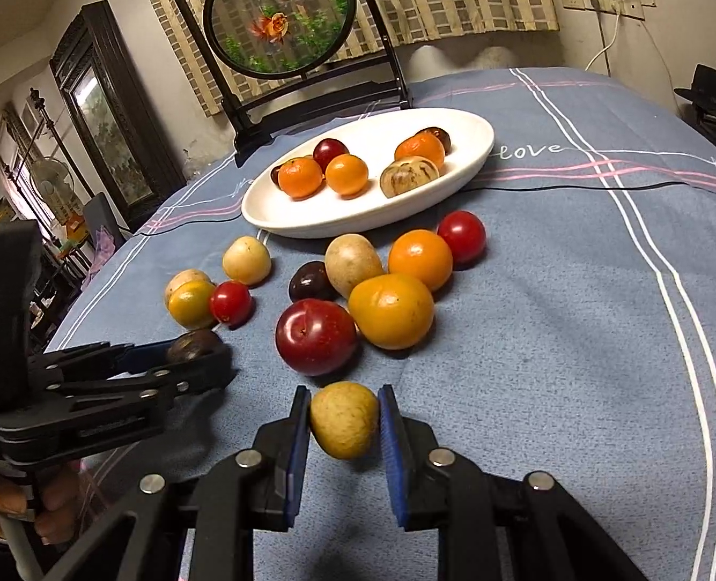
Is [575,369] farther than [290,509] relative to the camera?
Yes

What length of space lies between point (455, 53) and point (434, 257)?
44.79 inches

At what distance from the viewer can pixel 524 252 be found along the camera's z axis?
18.0cm

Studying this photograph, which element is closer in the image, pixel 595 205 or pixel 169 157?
pixel 595 205

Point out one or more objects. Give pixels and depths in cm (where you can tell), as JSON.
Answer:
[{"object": "dark fruit", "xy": [196, 344], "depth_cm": 18.4}, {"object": "small yellow fruit", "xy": [344, 427], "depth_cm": 10.0}, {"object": "framed round screen", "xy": [279, 19]}]

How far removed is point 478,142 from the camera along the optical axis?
0.27 metres

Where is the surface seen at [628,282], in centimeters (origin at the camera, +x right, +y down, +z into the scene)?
(14.9, -0.8, 13.7)

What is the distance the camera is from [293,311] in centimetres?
15.6

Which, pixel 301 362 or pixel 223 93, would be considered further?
pixel 223 93

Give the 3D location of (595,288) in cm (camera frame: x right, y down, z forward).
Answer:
(12.7, -0.3, 14.3)

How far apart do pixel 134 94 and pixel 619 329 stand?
1.91 m

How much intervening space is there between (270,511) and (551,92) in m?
0.56

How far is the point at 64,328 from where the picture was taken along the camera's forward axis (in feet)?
1.17

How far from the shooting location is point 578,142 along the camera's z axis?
0.814ft

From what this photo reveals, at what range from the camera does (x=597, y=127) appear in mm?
260

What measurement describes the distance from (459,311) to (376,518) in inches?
4.31

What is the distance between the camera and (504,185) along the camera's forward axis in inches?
9.31

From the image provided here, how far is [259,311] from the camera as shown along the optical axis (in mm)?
225
